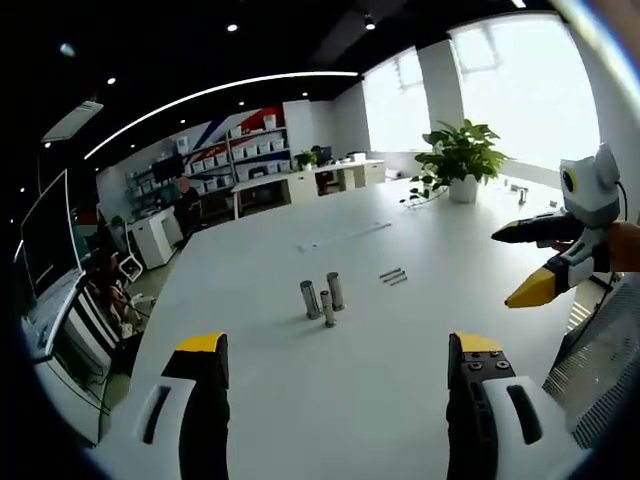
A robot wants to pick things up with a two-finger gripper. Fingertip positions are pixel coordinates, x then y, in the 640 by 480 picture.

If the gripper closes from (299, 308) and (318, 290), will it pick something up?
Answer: Yes

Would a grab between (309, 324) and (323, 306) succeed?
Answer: No

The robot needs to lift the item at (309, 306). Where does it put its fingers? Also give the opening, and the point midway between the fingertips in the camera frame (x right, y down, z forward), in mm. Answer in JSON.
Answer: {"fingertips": [[297, 302], [322, 296]], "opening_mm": 41, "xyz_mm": [-36, 89, 327]}

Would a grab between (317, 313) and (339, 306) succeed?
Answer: Yes

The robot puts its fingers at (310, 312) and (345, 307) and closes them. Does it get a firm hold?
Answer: Yes

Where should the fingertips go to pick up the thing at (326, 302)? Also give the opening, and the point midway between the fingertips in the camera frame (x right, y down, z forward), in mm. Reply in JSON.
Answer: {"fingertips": [[315, 310], [340, 307]], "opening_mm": 37, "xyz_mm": [-7, 97, 305]}

